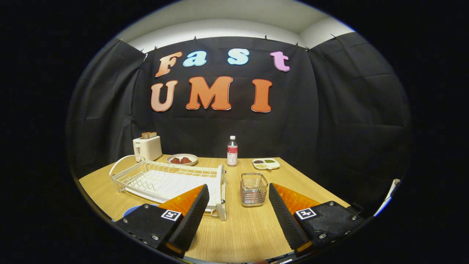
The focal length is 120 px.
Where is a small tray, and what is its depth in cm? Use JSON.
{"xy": [274, 165], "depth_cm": 62.6}
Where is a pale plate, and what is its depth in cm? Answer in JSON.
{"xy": [180, 156], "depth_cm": 73.8}
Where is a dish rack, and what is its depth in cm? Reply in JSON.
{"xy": [157, 180], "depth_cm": 38.3}
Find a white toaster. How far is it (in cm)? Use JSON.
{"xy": [147, 147], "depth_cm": 55.3}
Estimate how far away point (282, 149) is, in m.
0.902
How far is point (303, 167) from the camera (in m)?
0.863
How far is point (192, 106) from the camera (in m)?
0.845
